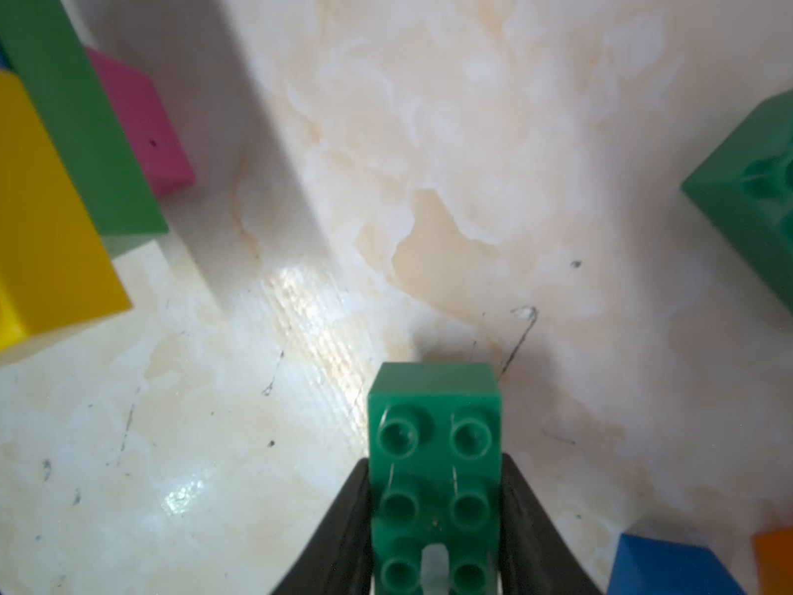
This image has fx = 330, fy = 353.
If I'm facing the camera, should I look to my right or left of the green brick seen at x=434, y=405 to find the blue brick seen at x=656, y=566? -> Left
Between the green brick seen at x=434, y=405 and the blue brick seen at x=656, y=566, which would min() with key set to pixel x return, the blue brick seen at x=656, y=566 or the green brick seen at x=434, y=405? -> The green brick
